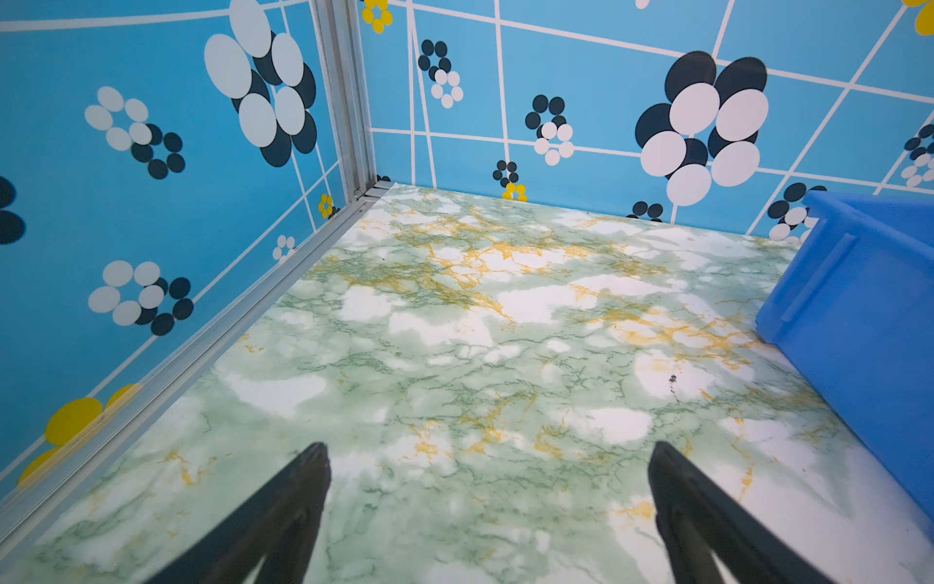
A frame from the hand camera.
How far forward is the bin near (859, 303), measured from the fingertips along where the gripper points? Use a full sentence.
The approach depth from the fingertips to the bin near (859, 303) is about 0.115 m.
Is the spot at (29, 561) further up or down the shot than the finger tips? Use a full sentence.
The spot at (29, 561) is further down in the shot.
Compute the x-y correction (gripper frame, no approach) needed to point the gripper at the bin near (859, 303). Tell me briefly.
Go 0.243 m right and 0.024 m down.
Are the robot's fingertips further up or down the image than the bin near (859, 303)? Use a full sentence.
In the image, the robot's fingertips appear further down.
